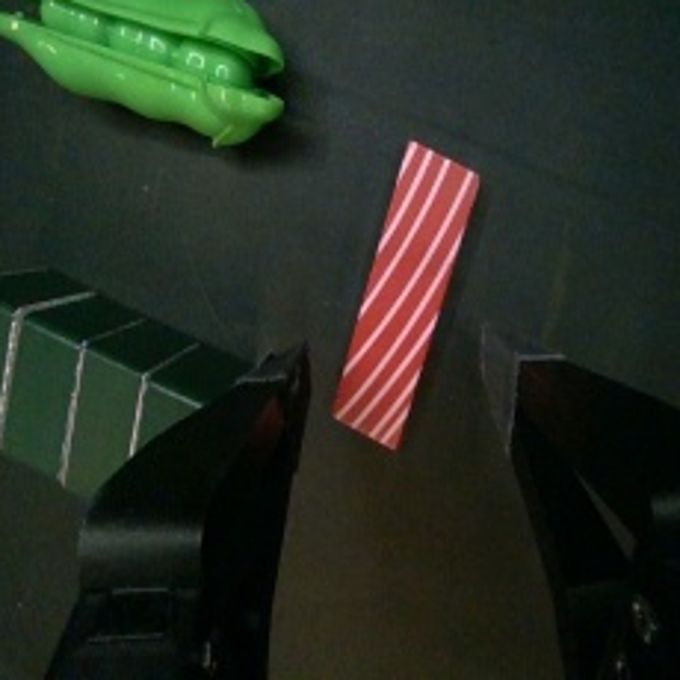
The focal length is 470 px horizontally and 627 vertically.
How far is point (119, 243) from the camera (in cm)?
16.2
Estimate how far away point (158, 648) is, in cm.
6.4
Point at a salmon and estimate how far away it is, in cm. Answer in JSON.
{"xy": [406, 291], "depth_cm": 14.0}
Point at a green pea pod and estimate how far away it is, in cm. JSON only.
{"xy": [161, 48], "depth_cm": 12.9}
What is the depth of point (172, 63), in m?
0.129
